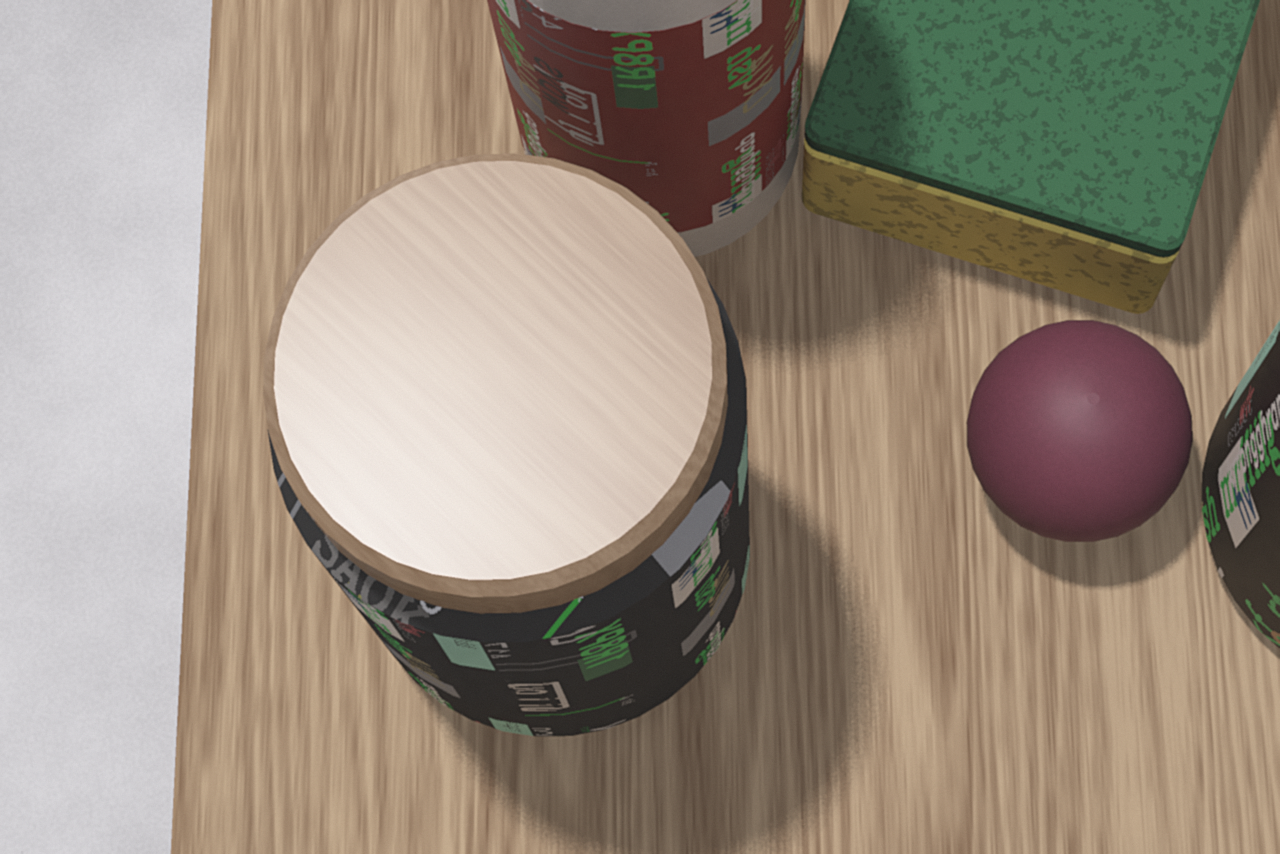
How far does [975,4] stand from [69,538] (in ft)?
0.644

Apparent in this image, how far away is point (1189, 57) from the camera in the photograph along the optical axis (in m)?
0.431

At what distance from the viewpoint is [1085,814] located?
16.98 inches

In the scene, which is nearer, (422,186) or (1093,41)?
(422,186)

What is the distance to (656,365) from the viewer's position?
0.340 m

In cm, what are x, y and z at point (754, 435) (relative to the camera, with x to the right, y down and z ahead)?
(2.2, 0.2, 45.4)

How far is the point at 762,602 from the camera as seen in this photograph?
17.51 inches

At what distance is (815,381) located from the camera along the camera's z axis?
456 millimetres

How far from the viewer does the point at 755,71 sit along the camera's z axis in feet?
1.305

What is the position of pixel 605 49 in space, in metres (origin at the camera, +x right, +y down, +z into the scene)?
(-0.005, -0.059, 0.374)

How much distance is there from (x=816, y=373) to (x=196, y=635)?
0.126 m

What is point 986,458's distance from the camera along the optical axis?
1.386ft

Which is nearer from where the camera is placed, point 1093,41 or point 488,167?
point 488,167

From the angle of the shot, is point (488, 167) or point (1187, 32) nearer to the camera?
point (488, 167)

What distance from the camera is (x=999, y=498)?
1.394 ft

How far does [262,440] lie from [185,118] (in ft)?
0.231

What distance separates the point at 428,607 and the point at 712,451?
0.047 m

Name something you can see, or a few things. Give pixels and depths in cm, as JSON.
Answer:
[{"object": "jar", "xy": [517, 439], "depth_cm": 33.8}]
